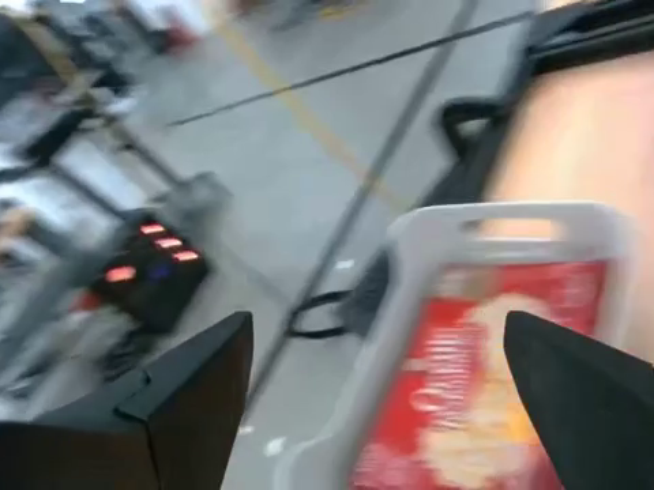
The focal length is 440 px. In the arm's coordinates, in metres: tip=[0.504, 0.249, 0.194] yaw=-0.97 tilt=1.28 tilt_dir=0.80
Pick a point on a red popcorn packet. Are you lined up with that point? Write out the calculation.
Red popcorn packet: at (451, 440)
Spot straight below the gripper: below the picture
Gap right in the picture ≈ -0.034 m
Gap up in the picture ≈ 0.039 m
Picture right, in the arm's axes = (cos(yaw), sin(yaw)) = (cos(-0.97), sin(-0.97)) = (0.565, -0.825)
Picture up, in the arm's axes = (-sin(yaw), cos(yaw)) = (0.825, 0.565)
Move = gap right * picture right + gap up * picture up = -0.034 * (0.565, -0.825) + 0.039 * (0.825, 0.565) = (0.013, 0.050) m
Target = tip + move = (0.504, 0.249) + (0.013, 0.050) = (0.517, 0.299) m
Distance to move = sqrt(0.013^2 + 0.050^2) = 0.052 m
Lined up (within 0.02 m)? 0.052 >= 0.02, so no
